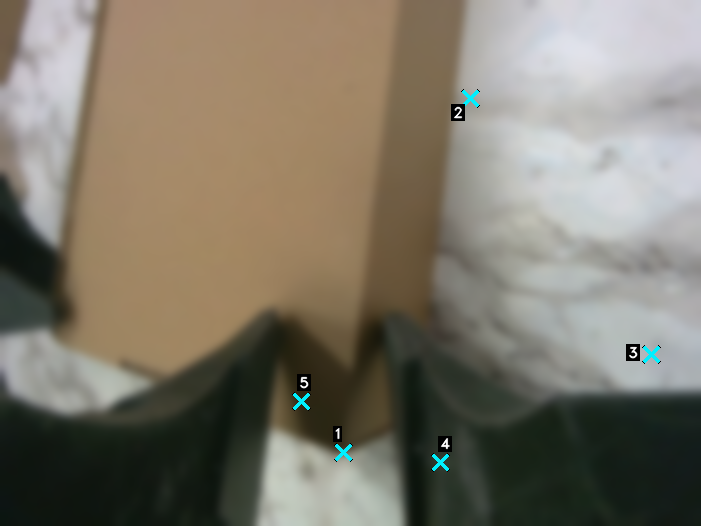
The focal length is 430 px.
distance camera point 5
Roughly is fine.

Estimated at 14 centimetres.

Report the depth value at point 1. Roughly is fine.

Depth: 13 centimetres.

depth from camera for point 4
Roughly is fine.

6 centimetres from the camera.

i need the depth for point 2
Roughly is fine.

That's 19 centimetres.

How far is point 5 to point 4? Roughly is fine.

Approximately 9 centimetres.

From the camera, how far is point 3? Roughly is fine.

About 14 centimetres from the camera.

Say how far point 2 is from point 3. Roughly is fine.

Estimated: 12 centimetres.

